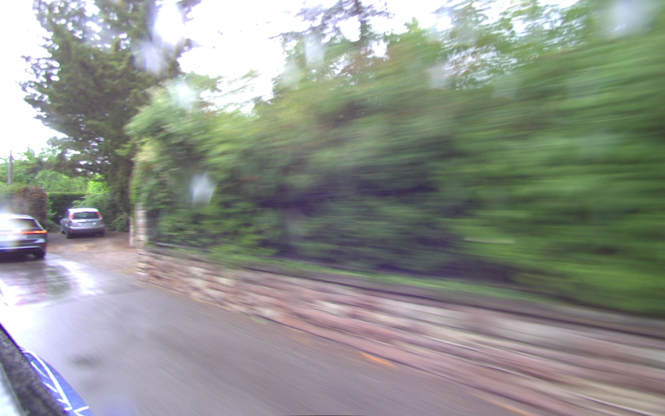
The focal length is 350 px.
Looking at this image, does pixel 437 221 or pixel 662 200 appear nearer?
pixel 662 200

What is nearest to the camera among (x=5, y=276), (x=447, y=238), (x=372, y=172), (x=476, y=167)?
(x=476, y=167)

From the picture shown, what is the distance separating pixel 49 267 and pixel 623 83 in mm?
13325

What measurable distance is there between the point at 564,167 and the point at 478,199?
0.61 metres

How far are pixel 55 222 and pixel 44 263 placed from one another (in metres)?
13.4

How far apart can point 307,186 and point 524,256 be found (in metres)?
2.19

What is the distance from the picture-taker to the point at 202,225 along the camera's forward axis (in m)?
5.70

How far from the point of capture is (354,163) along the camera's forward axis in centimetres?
344

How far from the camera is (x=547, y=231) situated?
8.10 ft

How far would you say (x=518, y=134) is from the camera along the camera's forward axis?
2552 mm

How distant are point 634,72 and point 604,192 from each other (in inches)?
32.8

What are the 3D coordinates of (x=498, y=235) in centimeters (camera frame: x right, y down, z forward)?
(125, 20, 253)

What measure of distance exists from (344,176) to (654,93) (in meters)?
2.40

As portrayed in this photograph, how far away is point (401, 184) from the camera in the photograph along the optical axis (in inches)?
126

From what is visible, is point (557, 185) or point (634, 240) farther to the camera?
point (557, 185)

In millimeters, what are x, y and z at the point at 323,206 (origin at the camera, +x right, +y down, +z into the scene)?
(-49, -9, 4234)

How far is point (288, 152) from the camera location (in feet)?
13.1

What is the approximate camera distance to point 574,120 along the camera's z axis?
2.59 m

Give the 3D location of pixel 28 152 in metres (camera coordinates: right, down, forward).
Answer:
(-32.39, -5.79, 37.51)

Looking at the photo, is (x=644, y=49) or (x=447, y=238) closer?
(x=644, y=49)

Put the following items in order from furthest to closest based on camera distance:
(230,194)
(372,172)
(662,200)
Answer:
(230,194)
(372,172)
(662,200)

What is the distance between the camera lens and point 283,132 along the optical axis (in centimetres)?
428

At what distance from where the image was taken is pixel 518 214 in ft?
8.08
